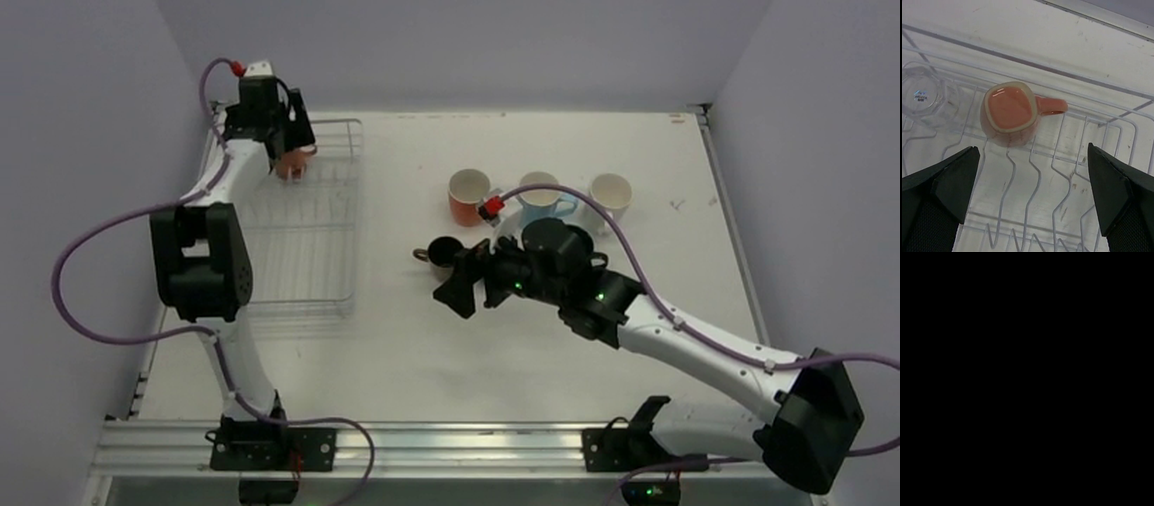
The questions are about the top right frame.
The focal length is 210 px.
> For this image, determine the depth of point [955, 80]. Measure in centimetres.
28.8
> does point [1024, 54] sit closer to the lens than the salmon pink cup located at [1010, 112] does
no
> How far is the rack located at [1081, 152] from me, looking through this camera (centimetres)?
28.4
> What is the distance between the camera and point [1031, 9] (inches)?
11.8
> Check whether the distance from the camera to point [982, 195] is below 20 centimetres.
no
